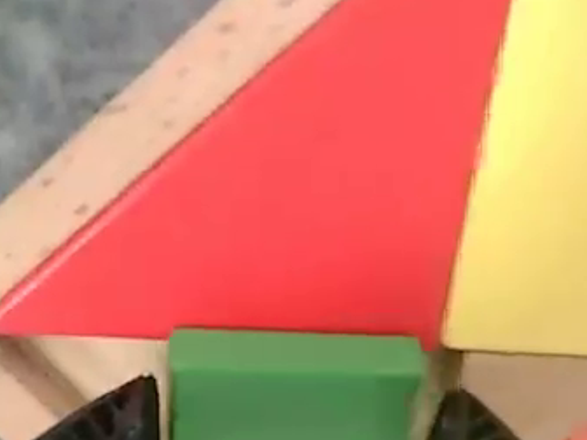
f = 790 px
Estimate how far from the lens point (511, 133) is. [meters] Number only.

0.112

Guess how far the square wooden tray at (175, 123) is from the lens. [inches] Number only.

4.2

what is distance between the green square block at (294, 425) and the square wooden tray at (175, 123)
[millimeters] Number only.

48

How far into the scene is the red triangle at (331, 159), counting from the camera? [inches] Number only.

4.3

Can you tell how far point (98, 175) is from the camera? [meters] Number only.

0.109

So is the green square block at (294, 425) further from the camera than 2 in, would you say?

Yes

